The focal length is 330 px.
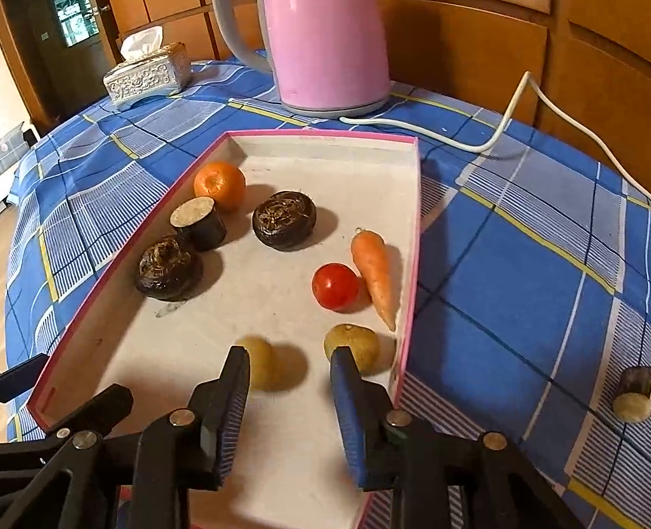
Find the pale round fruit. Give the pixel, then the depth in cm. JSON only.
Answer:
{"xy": [262, 362], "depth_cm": 15.0}

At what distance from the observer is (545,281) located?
20.0 cm

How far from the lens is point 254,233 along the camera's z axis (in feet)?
0.78

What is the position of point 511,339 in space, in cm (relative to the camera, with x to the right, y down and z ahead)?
(11.6, 4.5, 17.4)

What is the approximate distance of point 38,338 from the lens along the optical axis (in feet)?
0.63

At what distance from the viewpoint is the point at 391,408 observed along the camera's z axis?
0.09 meters

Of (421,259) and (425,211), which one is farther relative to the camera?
(425,211)

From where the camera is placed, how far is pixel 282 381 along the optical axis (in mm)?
161

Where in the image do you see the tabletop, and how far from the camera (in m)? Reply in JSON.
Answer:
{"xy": [510, 269], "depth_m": 0.208}

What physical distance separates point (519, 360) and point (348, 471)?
0.386 ft

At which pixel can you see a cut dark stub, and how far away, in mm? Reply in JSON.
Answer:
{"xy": [199, 223], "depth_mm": 211}

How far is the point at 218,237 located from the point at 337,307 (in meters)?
0.11

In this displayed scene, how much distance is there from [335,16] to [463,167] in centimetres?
20.4

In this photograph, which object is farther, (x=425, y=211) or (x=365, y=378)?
(x=425, y=211)

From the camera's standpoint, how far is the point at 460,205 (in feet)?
0.82

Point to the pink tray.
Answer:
[408,269]

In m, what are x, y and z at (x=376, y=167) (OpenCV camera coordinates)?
(0.045, -0.085, 0.277)

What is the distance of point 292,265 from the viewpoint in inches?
8.39

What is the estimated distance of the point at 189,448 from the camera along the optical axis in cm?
6.5

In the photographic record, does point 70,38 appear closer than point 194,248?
No

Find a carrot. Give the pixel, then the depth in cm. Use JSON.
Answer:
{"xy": [373, 267], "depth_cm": 18.6}

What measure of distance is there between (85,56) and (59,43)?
448mm

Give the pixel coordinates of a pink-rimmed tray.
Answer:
[408, 238]
